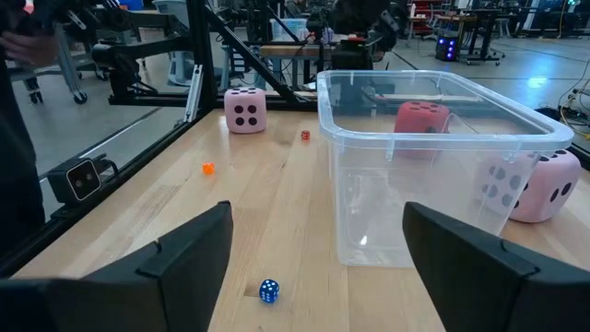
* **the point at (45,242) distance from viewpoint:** 33.8 cm
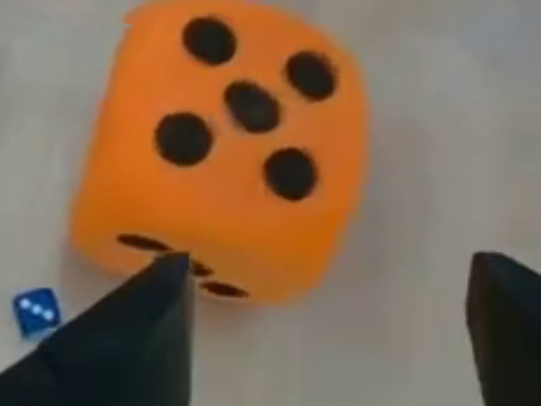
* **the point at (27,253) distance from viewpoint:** 26.6 cm
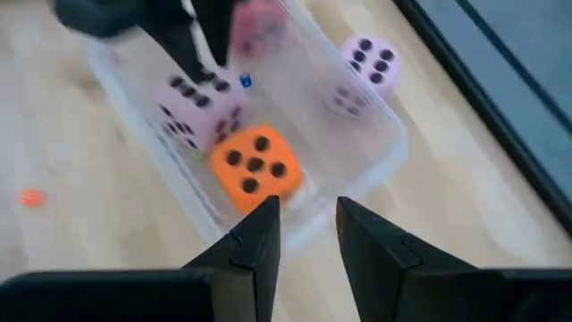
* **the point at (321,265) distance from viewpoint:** 35.3 cm
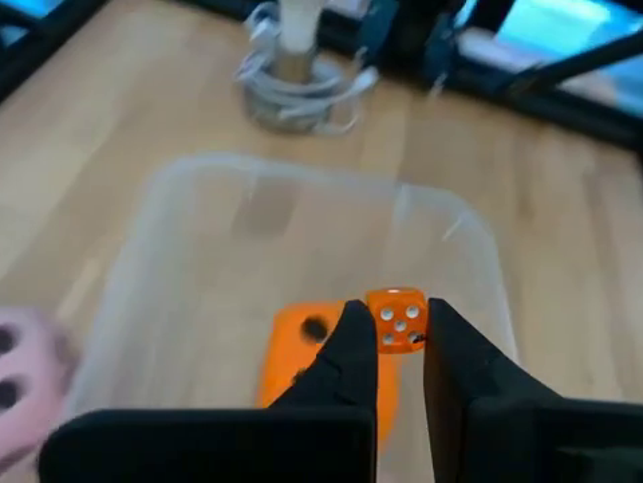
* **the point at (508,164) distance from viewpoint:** 51.7 cm
